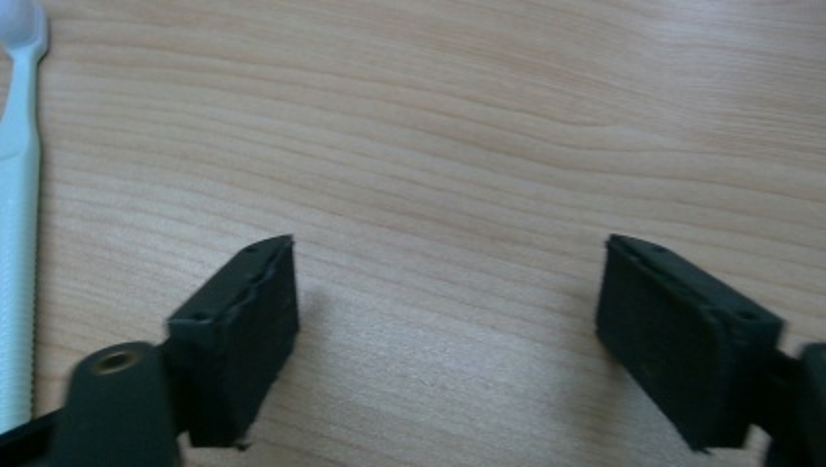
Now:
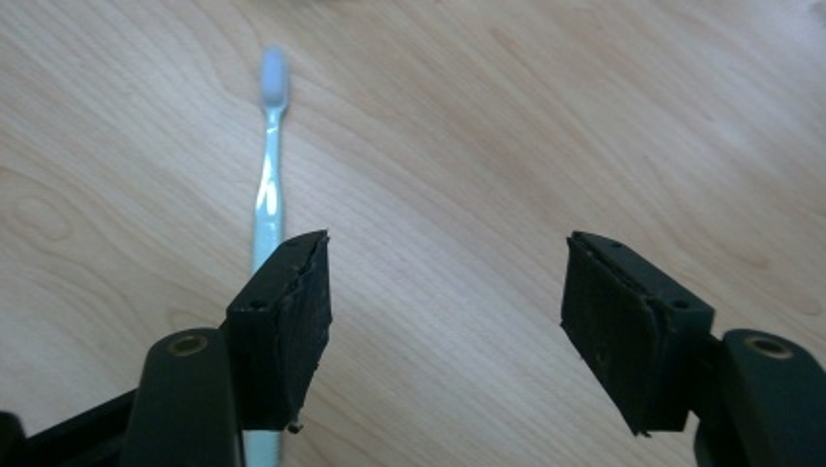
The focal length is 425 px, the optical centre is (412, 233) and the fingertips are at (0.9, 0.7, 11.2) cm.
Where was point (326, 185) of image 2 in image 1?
[112, 109]
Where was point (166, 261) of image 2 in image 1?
out of view
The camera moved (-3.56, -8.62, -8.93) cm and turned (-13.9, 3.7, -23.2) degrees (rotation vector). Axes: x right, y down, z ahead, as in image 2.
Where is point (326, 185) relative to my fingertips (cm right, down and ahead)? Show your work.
Match in image 1: (112, 109)
Lens distortion: small
With the camera's turn undone = (112, 109) rotated by (13.9, -3.7, 23.2) degrees = (132, -166)
Parallax in y = -166 − 185 = -351 px
Pixels from centre = -166 − 233 = -399 px
Depth = (focal length × move down − pixels from centre × move ahead) / parallax = (425 × (-8.62) − (-399) × (-8.93)) / (-351) = (-3663.5 − 3563.07) / (-351) = -7226.57 / (-351) = 20.6 cm
Right of the camera = (x − centre x) × depth / focal length = (326 − 412) × 20.6 / 425 = -4.2 cm
Down from the camera = (y − centre y) × depth / focal length = (185 − 233) × 20.6 / 425 = -2.3 cm
From the fingertips = (right, down, depth) − fingertips = (-4.2, -2.3, 20.6) − (0.9, 0.7, 11.2) = (-5.1, -3.0, 9.4) cm
Would the fingertips close on that exact spot? no
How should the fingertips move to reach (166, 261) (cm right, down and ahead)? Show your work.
Match in image 1: out of view, so can't triangulate
Depth ≈ 18.0 cm
Right of the camera = (x − centre x) × depth / focal length = (166 − 412) × 18.0 / 425 = -10.4 cm
Down from the camera = (y − centre y) × depth / focal length = (261 − 233) × 18.0 / 425 = 1.2 cm
From the fingertips = (right, down, depth) − fingertips = (-10.4, 1.2, 18.0) − (0.9, 0.7, 11.2) = (-11.3, 0.5, 6.8) cm
Would the fingertips close on that exact spot? no
